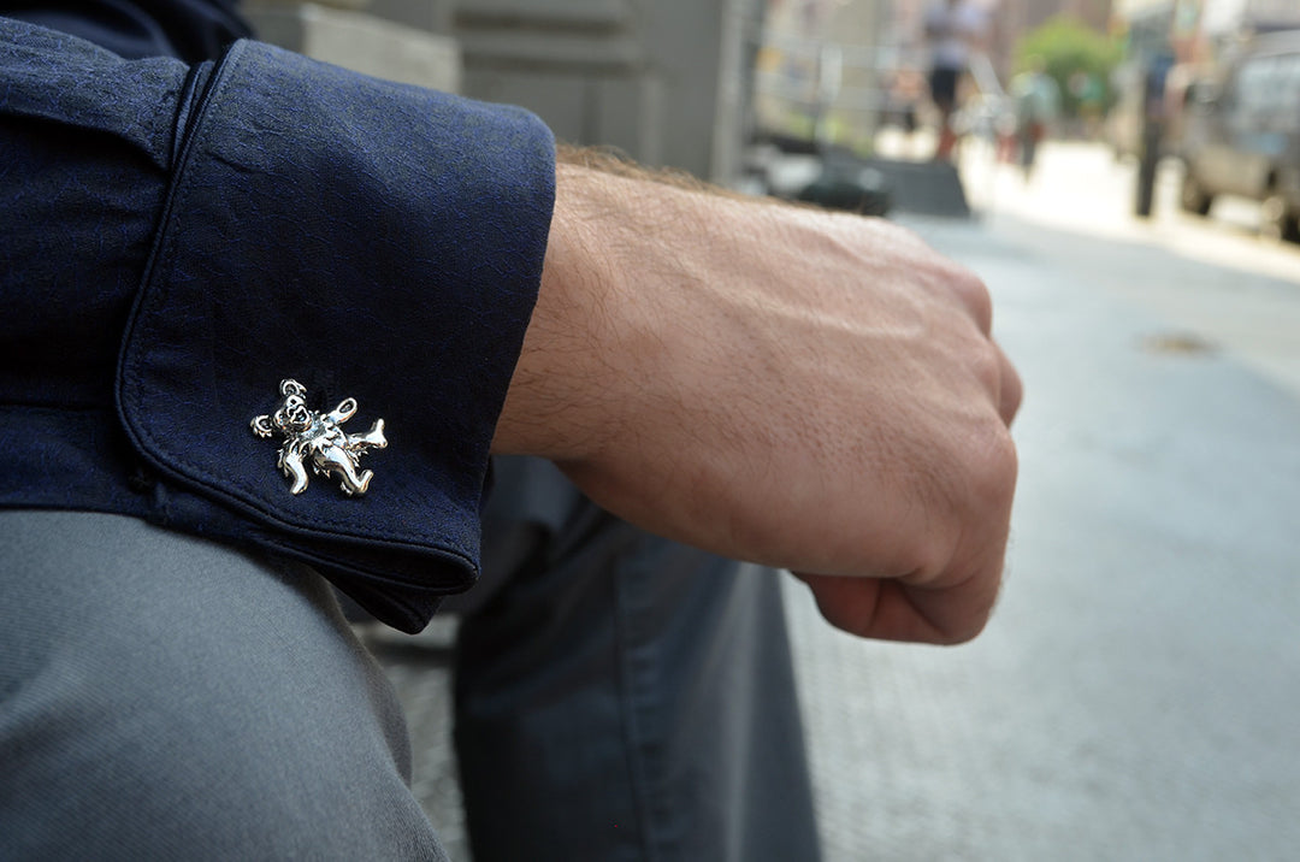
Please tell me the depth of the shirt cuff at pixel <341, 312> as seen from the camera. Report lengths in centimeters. 32.6
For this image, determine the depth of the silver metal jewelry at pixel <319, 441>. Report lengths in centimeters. 31.9
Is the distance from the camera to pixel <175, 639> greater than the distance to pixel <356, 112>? No
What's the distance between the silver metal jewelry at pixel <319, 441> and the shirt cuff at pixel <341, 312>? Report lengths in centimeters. 2.4
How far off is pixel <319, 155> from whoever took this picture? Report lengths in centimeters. 32.4
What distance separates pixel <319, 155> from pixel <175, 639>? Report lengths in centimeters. 9.0
